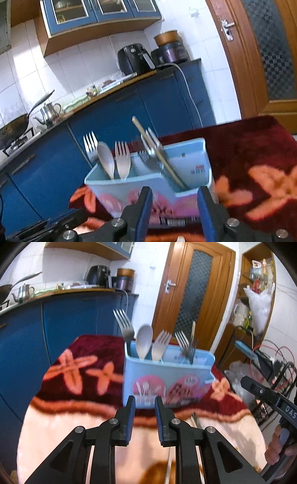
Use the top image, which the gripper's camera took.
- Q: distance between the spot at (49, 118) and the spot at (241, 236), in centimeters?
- 122.5 cm
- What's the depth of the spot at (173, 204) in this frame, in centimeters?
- 19.4 cm
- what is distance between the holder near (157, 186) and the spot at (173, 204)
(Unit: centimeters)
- 3.8 cm
